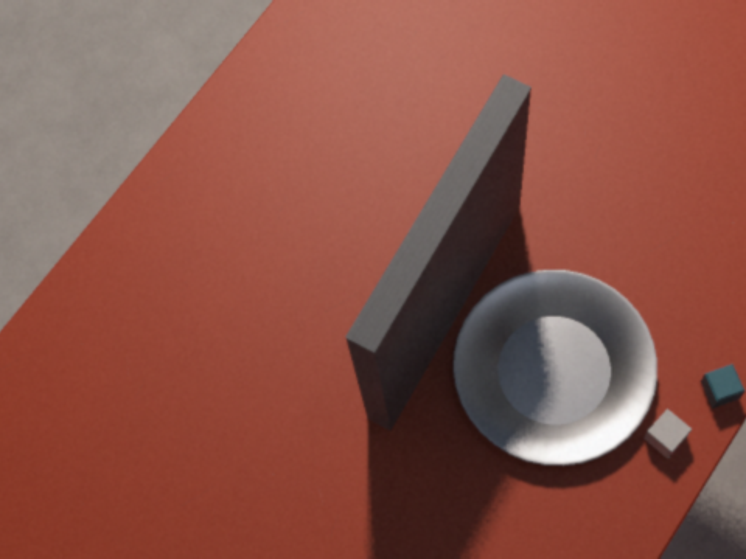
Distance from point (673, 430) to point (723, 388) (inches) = 2
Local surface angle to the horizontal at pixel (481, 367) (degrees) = 23
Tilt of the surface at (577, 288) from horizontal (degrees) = 21
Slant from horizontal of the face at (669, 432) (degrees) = 0
